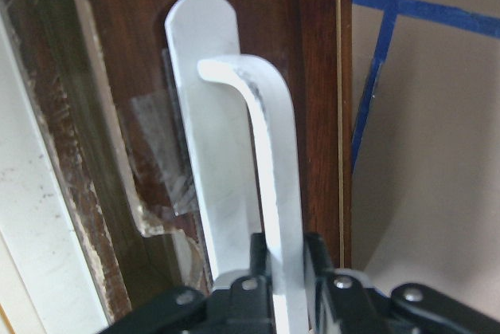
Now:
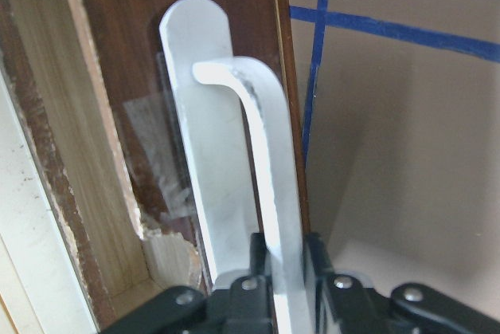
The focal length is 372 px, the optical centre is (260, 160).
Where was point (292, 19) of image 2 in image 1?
[354, 5]
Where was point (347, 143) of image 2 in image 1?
[409, 153]
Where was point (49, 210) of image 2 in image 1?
[72, 230]
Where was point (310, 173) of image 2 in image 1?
[358, 181]
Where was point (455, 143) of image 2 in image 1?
out of view
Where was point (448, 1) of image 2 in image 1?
out of view
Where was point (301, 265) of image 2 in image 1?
moved
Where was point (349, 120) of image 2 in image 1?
[415, 128]
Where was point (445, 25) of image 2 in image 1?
out of view
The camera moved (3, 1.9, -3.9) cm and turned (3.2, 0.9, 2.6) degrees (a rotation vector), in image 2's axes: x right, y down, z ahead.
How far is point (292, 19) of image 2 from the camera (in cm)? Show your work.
Match in image 1: (354, 5)
Lens distortion: small
Corrected for the turn = (354, 5) rotated by (-3.2, -0.9, -2.6) degrees = (339, 26)
Parallax in x = 339 - 292 = 47 px
Pixels from centre = 339 - 260 = 79 px
Depth = (focal length × move right - pixels from centre × move ahead) / parallax = (372 × 3 - 79 × (-3.9)) / 47 = (1116 - (-308.1)) / 47 = 1424.1 / 47 = 30.3 cm
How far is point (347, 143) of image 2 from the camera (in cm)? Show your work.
Match in image 1: (409, 153)
Lens distortion: small
Corrected for the turn = (409, 153) rotated by (-3.2, -0.9, -2.6) degrees = (402, 167)
Parallax in x = 402 - 347 = 55 px
Pixels from centre = 402 - 260 = 142 px
Depth = (focal length × move right - pixels from centre × move ahead) / parallax = (372 × 3 - 142 × (-3.9)) / 55 = (1116 - (-553.8)) / 55 = 1669.8 / 55 = 30.4 cm
